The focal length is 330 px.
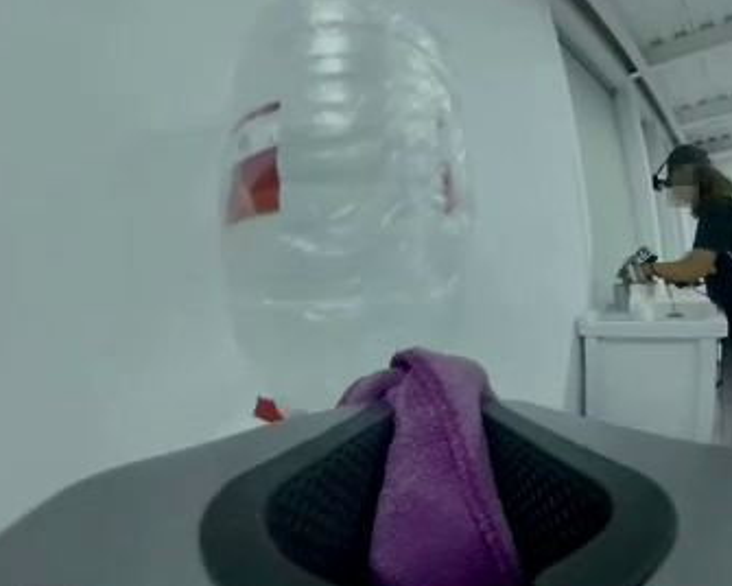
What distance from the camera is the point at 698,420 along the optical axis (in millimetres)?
749

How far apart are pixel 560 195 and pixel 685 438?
3.256 feet

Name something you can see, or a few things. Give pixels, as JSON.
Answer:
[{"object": "purple cloth", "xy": [435, 514]}]

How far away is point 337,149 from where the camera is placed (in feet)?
0.82

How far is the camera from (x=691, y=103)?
6.481 ft

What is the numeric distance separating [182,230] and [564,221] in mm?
1160

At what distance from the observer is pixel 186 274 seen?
45.9cm

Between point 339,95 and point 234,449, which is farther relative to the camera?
point 339,95

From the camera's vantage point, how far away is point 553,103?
41.78 inches

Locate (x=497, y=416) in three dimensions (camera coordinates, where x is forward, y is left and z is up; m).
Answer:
(0.094, -0.038, -0.039)

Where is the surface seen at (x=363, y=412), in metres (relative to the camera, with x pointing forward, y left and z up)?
(0.105, 0.001, -0.038)

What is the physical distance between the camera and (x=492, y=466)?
0.09 metres

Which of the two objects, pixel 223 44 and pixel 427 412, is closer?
pixel 427 412

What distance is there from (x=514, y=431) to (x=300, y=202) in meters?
0.23

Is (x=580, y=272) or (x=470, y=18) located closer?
(x=470, y=18)

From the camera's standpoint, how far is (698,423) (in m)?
0.75

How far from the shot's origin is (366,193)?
25.4 centimetres

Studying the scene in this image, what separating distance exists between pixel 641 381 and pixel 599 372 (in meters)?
0.16
